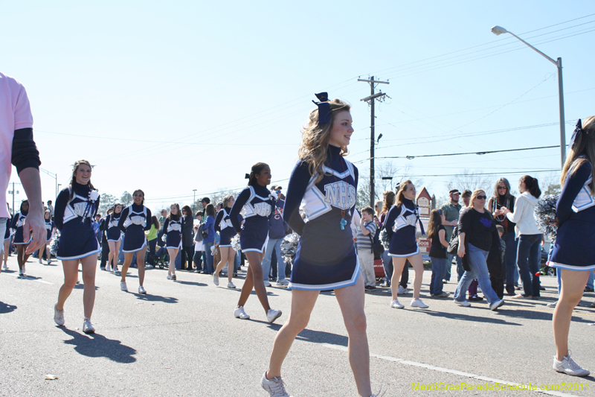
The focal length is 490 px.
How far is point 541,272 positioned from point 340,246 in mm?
7849

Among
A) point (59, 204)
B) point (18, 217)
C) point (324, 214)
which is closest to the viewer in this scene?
point (324, 214)

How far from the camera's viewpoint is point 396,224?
27.2ft

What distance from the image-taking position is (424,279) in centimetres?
1468

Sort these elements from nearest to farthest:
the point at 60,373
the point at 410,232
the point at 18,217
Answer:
the point at 60,373 → the point at 410,232 → the point at 18,217

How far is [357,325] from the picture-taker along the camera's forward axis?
2.90 m

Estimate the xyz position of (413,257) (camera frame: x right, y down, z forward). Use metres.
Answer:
(1.93, 0.97, 8.05)

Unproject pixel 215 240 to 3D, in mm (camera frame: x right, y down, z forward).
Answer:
(-2696, 1366, 15961)

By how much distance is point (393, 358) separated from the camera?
457cm

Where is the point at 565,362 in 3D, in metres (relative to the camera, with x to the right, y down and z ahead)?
(2.26, 1.38, 4.10)

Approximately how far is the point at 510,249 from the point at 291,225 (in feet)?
25.7

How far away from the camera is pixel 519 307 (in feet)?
26.4

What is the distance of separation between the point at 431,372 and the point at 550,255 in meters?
1.49

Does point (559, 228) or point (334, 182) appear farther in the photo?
point (559, 228)

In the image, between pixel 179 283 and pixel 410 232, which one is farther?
pixel 179 283

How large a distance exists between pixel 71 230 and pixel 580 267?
5507 mm

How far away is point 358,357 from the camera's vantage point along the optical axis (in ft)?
9.34

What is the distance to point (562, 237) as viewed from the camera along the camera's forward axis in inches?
164

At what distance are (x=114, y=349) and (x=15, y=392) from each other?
1.33 m

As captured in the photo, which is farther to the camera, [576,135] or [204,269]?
[204,269]

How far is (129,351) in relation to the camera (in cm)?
480

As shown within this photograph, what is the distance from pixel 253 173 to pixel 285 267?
6702 mm

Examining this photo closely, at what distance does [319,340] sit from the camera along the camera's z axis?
17.6 ft
